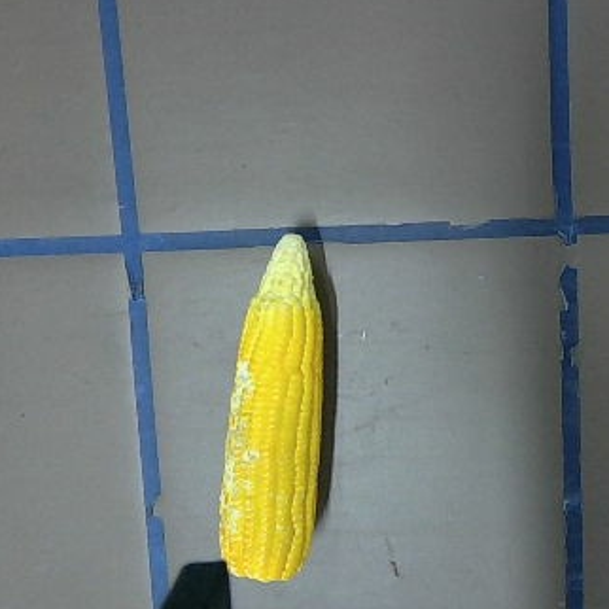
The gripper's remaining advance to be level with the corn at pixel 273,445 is 282 millimetres.
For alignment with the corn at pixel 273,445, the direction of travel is left.
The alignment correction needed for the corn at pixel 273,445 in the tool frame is 91 millimetres to the left and 67 millimetres down.
